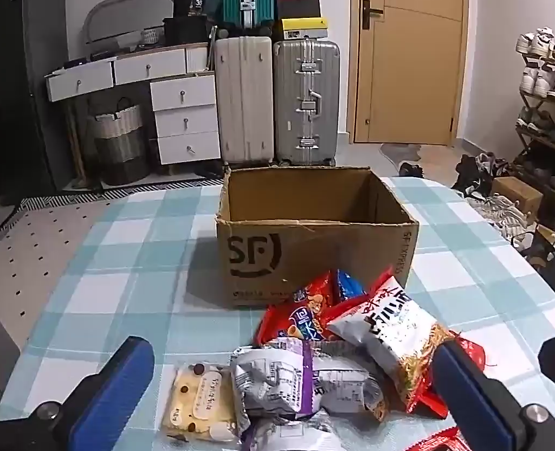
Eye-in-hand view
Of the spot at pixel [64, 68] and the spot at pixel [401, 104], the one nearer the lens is the spot at pixel [64, 68].
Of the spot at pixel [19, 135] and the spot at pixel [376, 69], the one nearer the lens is the spot at pixel [19, 135].
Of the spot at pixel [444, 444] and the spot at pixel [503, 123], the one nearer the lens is the spot at pixel [444, 444].
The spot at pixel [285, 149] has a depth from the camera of 7.9ft.
